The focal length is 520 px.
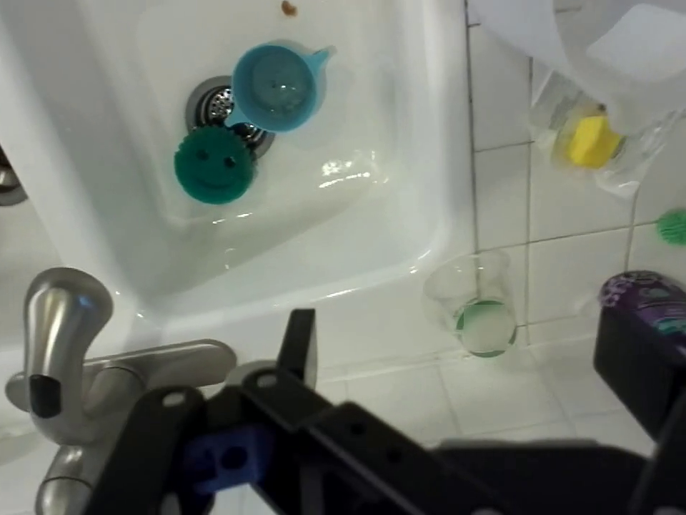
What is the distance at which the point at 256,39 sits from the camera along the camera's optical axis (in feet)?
2.06

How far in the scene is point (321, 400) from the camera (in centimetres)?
10.7

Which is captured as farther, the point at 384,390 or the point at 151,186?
the point at 151,186

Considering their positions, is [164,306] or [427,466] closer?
[427,466]

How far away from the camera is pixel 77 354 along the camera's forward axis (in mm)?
358

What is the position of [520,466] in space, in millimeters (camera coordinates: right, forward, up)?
(31, 90, -36)

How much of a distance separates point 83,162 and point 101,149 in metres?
0.04

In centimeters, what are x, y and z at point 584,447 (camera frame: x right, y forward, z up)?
(4.4, 9.5, -3.5)

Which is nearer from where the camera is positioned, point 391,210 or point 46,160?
point 46,160

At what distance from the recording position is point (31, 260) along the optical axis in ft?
2.48

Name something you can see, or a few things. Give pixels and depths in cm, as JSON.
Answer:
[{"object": "sink", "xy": [446, 141], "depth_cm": 49.8}]

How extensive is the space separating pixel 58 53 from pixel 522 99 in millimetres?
458

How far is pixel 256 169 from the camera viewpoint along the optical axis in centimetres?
71.0

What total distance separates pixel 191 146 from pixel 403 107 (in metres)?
0.27

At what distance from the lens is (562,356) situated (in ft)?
1.98

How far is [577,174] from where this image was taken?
0.52 metres

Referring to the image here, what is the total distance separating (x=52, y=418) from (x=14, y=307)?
0.41m

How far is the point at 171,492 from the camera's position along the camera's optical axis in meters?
0.09
